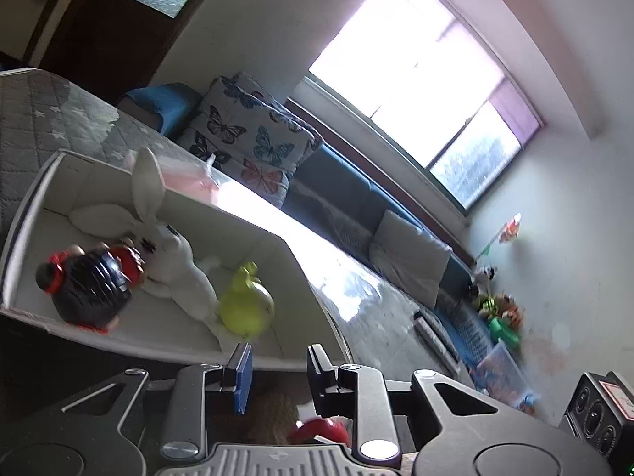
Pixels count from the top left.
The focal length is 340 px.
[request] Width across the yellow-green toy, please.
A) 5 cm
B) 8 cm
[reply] A)
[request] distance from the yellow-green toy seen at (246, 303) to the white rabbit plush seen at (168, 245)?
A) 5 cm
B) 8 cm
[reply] B)
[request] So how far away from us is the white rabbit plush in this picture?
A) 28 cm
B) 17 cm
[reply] A)
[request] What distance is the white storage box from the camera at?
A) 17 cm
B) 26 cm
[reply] A)
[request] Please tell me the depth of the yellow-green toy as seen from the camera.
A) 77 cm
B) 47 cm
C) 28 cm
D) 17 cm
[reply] C)
